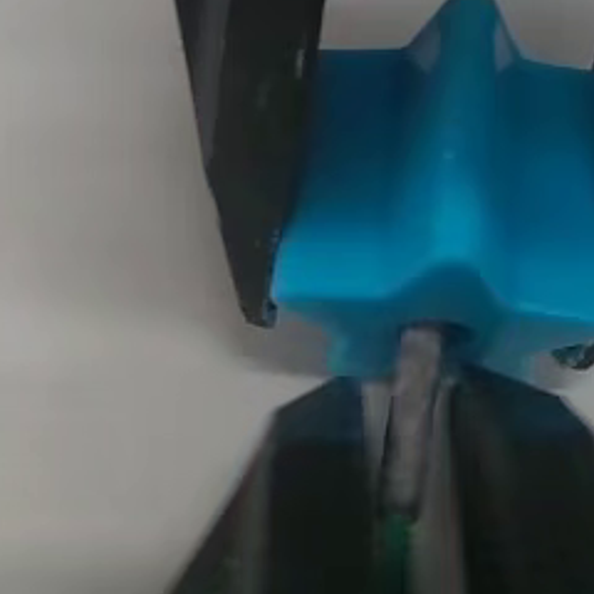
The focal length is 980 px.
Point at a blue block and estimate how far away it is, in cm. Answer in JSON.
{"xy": [451, 206], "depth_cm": 8.2}
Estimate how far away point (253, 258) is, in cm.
9.1
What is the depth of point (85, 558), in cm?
9.3
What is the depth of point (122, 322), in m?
0.10
